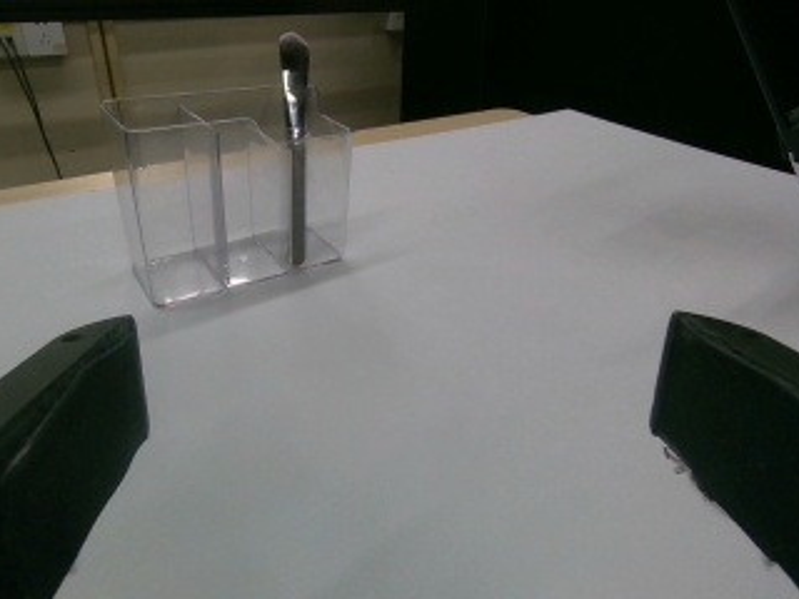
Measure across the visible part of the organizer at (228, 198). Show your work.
Physical span ≈ 11.3 cm
Edges: (211, 90), (263, 278)
Span in pixels = sqrt((263 - 211)^2 + (278 - 90)^2) = 195 px
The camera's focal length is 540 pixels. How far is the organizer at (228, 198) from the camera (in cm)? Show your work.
Distance = focal length * physical span / span in pixels = 540 * 11.3 / 195 = 31.3 cm
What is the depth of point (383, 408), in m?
0.25
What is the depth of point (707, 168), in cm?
54.3
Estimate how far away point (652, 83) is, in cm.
110.5
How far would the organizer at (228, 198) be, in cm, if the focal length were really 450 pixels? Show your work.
Distance = focal length * physical span / span in pixels = 450 * 11.3 / 195 = 26.1 cm
